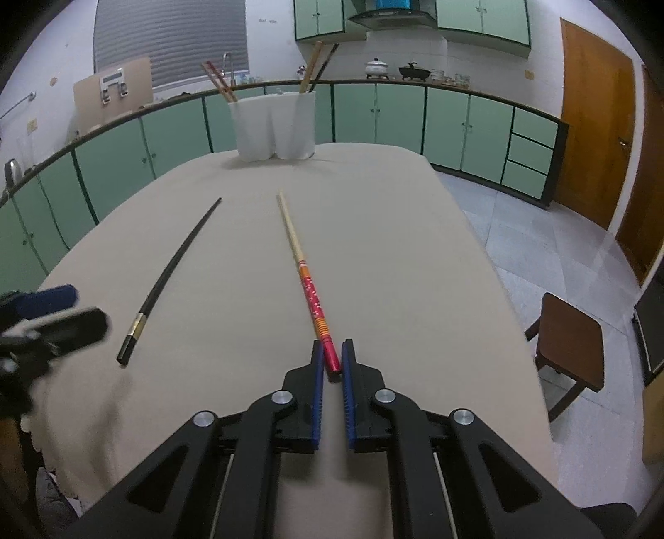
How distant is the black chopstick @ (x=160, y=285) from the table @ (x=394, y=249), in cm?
I get 19.1 cm.
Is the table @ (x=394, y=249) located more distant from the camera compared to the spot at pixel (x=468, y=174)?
No.
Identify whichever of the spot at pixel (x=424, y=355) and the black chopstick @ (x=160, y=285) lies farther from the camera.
Farther: the black chopstick @ (x=160, y=285)
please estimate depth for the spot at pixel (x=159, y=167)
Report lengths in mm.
1158 mm or so.
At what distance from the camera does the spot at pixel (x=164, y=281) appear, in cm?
Its depth is about 17.6 cm.
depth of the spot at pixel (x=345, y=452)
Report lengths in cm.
9.1 cm or so.
